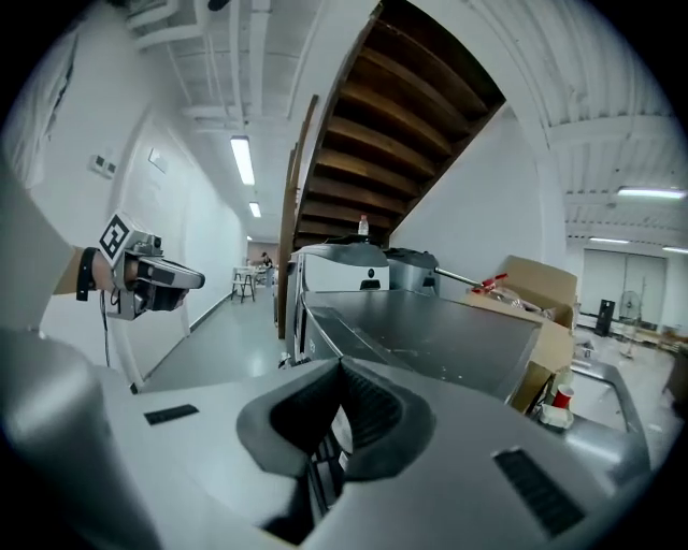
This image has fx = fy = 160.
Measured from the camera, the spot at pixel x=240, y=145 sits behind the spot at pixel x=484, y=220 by 206 millimetres.
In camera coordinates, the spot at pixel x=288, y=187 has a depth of 1599 millimetres.
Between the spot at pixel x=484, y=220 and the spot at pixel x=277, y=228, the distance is 4395 millimetres.
